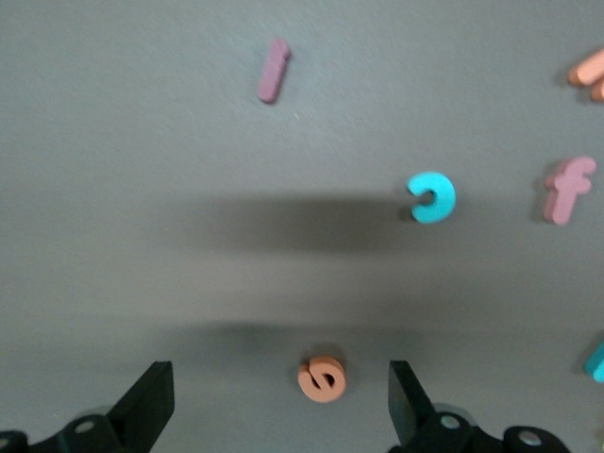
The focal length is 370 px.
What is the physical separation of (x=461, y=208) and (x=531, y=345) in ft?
0.30

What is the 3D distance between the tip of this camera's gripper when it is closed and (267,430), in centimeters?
8.5

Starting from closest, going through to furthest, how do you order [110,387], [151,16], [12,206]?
[151,16], [12,206], [110,387]

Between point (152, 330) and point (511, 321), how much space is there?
0.666 ft

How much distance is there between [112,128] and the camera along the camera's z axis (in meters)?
0.19

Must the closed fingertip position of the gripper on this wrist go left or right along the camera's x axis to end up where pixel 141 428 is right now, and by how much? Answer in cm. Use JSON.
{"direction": "left", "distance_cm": 4.4}

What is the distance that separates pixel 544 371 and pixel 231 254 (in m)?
0.19

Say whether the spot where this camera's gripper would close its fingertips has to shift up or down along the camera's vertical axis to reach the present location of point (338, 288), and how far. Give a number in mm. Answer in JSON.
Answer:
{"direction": "up", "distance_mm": 31}

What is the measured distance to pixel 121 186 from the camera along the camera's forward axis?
19.3 cm

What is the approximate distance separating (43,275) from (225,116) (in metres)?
0.14

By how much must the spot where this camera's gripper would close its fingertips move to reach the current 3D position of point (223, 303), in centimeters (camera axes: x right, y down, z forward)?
(-3.6, -2.1, 4.1)

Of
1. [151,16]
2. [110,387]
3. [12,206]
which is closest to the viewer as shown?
[151,16]

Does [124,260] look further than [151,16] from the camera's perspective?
Yes

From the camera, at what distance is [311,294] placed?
20.2 cm

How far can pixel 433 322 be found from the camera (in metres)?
0.20

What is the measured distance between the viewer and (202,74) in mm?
179

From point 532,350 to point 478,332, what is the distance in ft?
0.11

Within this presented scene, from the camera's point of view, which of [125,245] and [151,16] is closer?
[151,16]

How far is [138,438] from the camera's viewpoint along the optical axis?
118 mm

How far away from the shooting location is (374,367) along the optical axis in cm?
21.1

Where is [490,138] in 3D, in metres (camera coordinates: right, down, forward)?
(0.092, -0.046, 0.180)

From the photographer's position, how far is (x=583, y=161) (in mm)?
175

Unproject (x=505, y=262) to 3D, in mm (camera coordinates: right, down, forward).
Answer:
(107, 17, 194)

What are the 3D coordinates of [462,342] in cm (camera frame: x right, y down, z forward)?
(8.9, 6.3, 20.5)

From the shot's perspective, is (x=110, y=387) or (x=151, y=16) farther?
(x=110, y=387)

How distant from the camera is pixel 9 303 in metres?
0.21

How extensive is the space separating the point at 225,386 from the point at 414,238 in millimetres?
140
